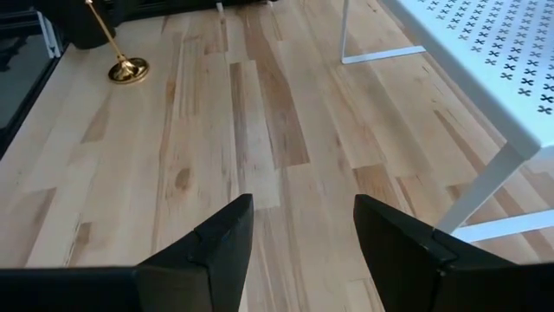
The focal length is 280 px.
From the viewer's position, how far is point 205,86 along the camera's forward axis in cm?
44.7

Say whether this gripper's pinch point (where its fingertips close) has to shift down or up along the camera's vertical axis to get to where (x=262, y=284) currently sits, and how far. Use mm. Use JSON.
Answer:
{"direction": "down", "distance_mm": 97}

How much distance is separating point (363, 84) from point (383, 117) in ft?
0.238

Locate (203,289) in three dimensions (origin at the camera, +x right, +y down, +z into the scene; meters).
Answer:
(-0.016, 0.026, 0.055)

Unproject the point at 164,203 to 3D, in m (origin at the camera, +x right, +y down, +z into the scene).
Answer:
(-0.135, 0.050, 0.319)

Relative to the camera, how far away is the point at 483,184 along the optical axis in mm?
188

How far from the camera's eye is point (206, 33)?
0.547m

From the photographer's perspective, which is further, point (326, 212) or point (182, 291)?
point (326, 212)

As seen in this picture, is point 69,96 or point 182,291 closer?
point 182,291

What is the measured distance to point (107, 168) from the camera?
0.356 metres

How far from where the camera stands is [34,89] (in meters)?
0.470

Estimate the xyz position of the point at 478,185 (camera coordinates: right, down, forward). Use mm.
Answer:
(136, 19, 193)

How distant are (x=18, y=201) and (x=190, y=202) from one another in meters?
0.215

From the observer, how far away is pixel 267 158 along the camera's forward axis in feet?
1.144

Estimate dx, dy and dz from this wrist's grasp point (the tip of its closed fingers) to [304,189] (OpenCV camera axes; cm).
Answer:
(1.4, 1.5, 20.8)

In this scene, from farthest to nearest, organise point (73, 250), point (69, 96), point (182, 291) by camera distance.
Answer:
point (69, 96), point (73, 250), point (182, 291)

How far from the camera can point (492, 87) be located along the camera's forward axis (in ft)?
0.565

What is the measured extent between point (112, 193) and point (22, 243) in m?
0.098

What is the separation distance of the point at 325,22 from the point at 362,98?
224 mm

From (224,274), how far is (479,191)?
0.196m

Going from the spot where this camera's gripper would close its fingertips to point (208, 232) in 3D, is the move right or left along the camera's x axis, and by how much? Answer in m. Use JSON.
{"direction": "left", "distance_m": 0.030}

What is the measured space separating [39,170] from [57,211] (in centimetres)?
8.3

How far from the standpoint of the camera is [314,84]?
429 millimetres

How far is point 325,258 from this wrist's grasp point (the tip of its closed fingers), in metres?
0.180

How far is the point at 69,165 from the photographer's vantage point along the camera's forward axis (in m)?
0.364

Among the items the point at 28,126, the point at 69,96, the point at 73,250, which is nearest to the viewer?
the point at 73,250

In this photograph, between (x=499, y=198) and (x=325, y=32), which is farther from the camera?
(x=325, y=32)
